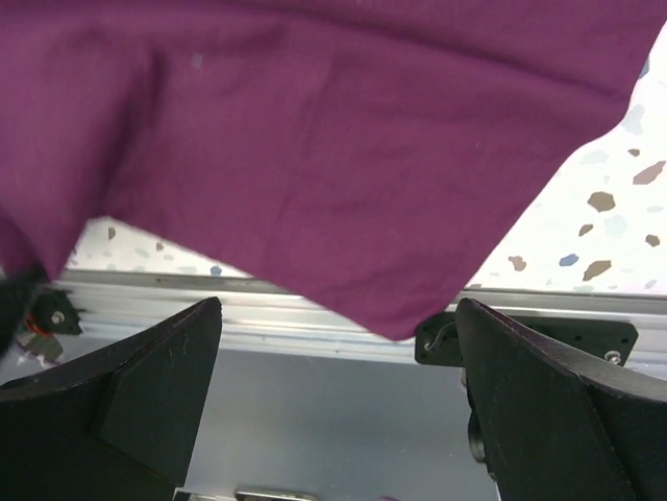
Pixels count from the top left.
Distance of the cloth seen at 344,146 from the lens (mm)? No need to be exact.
about 318 mm
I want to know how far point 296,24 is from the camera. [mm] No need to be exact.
about 272 mm
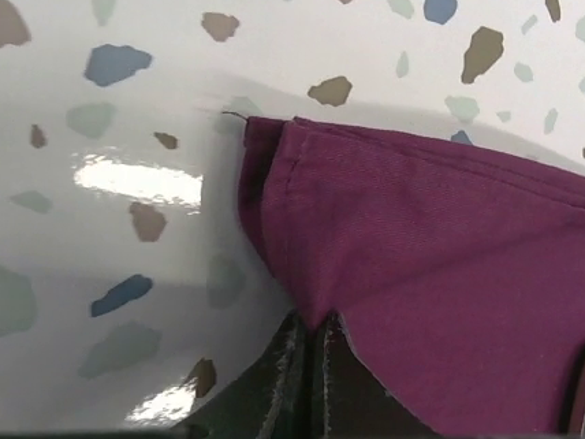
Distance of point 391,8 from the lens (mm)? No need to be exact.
about 170 mm
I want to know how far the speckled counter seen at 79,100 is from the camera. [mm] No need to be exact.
about 133 mm
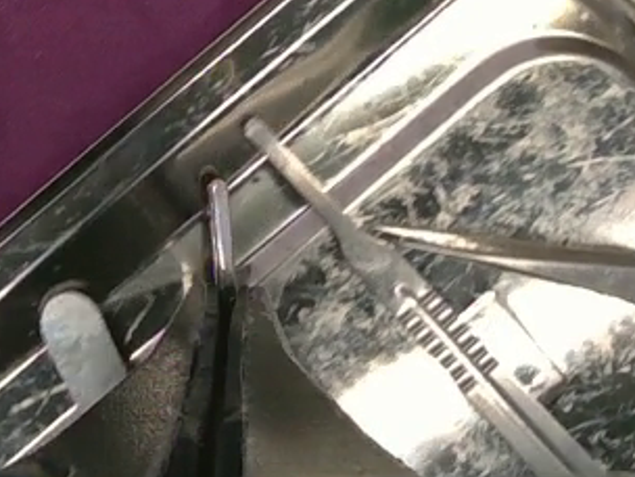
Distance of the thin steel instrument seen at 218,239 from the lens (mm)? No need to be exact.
about 149 mm
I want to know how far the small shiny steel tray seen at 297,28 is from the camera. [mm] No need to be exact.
about 147 mm
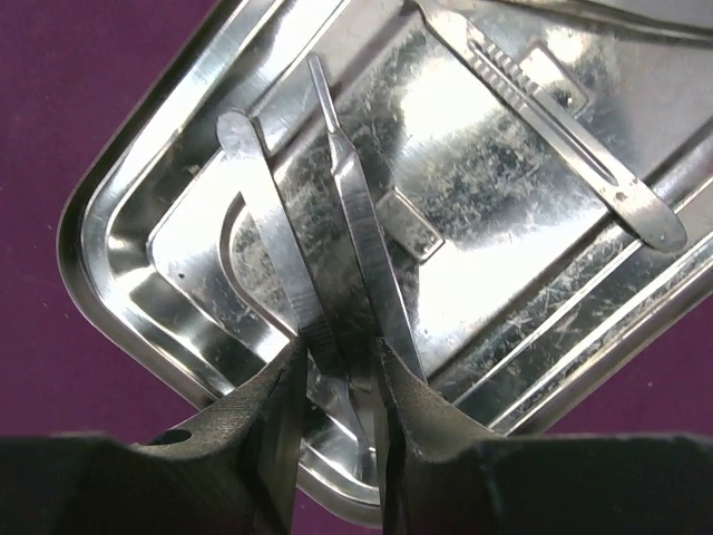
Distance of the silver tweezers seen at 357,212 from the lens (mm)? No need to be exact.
about 138 mm
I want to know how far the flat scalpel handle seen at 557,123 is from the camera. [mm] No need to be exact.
about 132 mm
